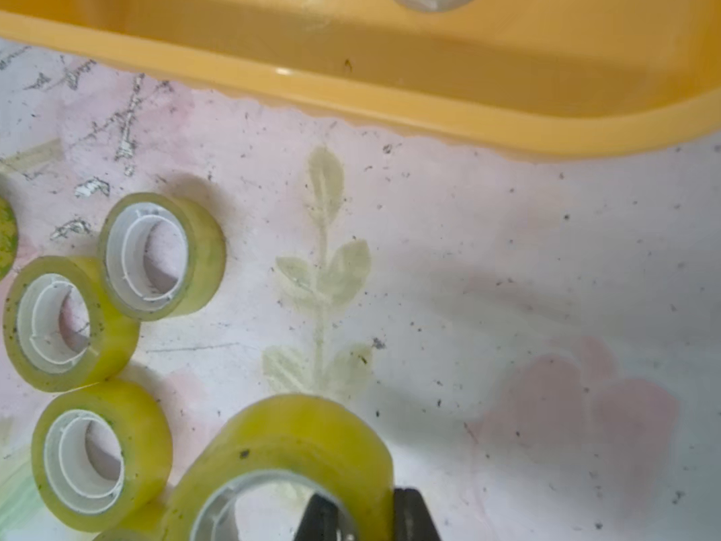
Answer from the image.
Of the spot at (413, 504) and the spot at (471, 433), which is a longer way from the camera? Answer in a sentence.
The spot at (471, 433) is further away.
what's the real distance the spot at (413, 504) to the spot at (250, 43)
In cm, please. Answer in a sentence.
The distance is about 14.9 centimetres.
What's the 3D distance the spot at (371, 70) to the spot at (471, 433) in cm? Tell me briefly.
Roughly 11.6 centimetres.
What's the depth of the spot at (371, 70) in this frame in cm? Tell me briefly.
About 15.2 centimetres from the camera.
